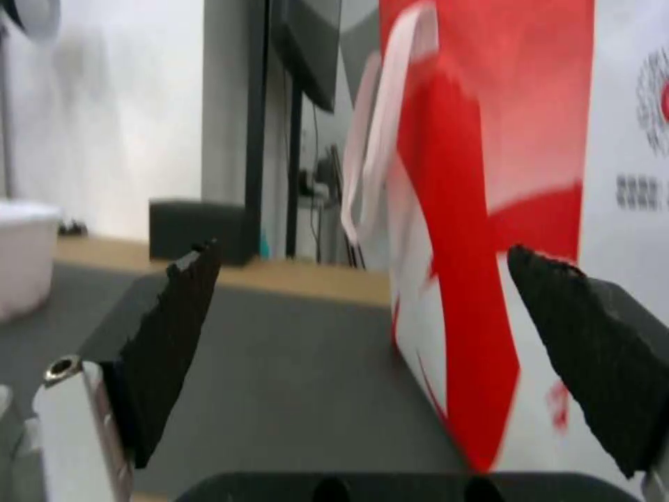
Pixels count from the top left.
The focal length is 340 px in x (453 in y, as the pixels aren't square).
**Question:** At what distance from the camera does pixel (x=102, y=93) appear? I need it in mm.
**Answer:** 863 millimeters

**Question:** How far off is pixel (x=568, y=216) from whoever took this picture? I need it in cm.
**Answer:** 18.1 centimeters

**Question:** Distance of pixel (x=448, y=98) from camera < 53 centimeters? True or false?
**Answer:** True

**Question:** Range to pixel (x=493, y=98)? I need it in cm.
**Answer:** 19.7 centimeters

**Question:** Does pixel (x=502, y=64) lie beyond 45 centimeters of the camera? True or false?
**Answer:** False

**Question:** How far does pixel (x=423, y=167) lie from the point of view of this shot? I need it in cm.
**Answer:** 24.8 centimeters

